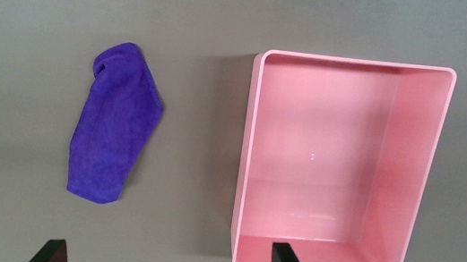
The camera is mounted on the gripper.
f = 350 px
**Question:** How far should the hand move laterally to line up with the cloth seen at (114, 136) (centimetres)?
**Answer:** Left 11 cm

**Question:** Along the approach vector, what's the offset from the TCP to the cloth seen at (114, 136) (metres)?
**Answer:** Roughly 0.35 m

